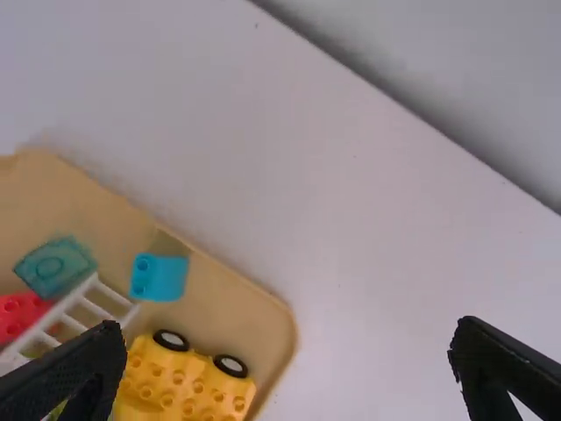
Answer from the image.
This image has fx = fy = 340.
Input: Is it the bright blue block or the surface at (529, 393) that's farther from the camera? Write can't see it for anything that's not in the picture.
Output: The bright blue block.
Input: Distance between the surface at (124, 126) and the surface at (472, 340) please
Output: Around 28.5 centimeters.
